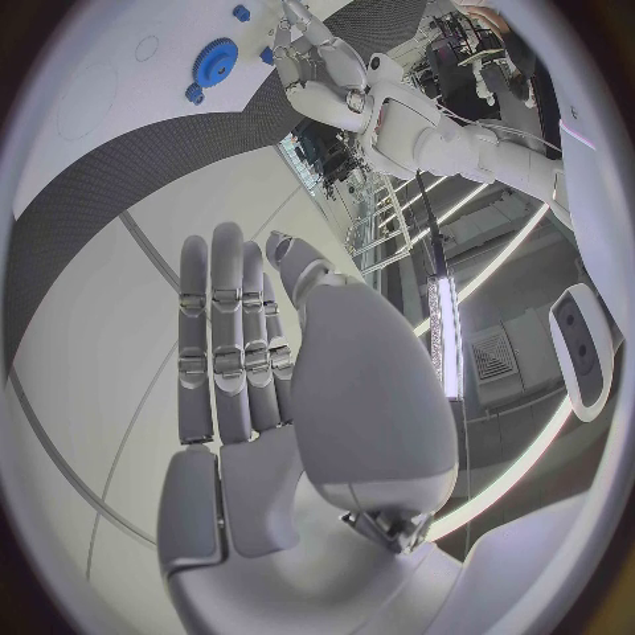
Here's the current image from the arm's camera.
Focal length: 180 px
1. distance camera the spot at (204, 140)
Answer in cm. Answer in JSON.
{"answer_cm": 25.2}
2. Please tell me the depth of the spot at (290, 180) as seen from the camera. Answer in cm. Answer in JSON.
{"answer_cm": 126.3}
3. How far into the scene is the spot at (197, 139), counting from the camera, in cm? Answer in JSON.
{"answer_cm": 23.3}
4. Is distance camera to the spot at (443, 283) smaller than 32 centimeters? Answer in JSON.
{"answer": false}
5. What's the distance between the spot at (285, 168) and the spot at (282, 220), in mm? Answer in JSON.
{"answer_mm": 365}
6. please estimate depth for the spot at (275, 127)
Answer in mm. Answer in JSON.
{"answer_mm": 451}
